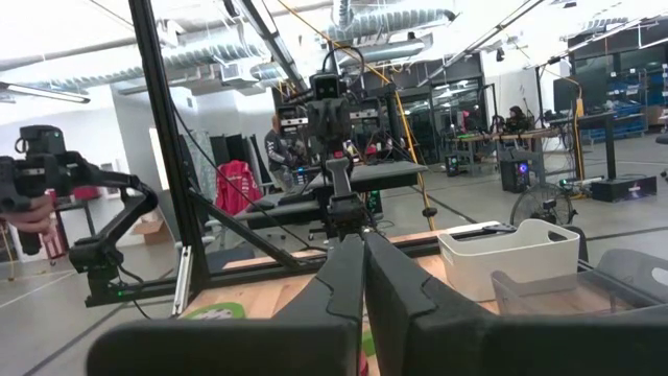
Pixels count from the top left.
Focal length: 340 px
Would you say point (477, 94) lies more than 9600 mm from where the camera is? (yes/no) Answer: No
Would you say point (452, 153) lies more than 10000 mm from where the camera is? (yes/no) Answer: No
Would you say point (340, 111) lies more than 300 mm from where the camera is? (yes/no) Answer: Yes
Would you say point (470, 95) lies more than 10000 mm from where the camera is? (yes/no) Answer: No
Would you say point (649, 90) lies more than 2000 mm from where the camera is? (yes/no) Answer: Yes
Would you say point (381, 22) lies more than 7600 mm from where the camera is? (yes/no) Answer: No
